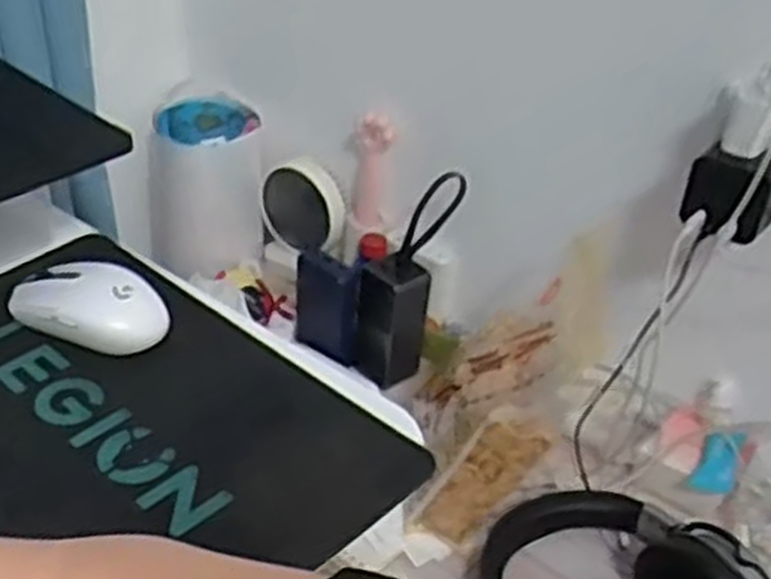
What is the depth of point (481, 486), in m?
0.766
